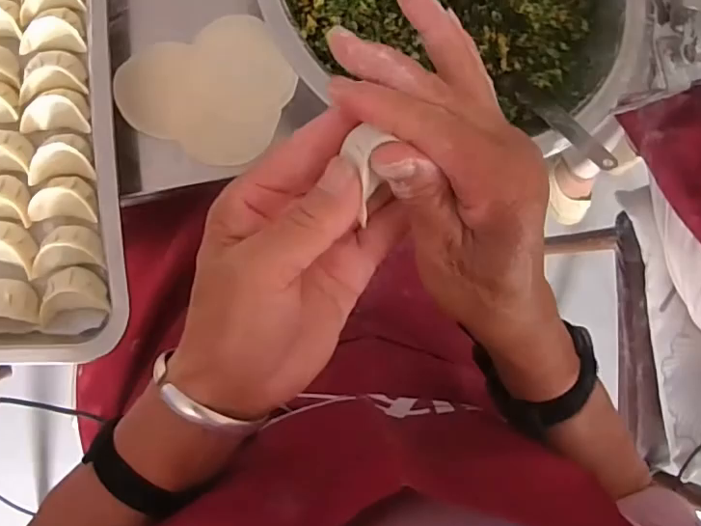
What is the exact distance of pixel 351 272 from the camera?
26.8 centimetres

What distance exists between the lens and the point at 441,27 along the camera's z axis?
9.11 inches

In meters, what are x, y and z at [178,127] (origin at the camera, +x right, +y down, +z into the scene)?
(-0.125, -0.096, 0.407)

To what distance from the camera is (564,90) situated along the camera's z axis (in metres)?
0.407

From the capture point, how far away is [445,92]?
0.746 feet

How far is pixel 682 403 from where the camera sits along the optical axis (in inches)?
25.01

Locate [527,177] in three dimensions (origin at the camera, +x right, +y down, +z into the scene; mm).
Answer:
(70, -31, 226)

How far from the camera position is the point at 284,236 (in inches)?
8.85

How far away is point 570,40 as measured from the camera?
16.19 inches

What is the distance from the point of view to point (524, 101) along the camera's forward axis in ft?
1.316

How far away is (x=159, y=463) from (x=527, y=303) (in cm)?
18.0

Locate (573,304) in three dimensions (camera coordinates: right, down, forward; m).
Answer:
(0.480, 0.107, 1.220)

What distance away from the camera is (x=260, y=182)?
0.245m
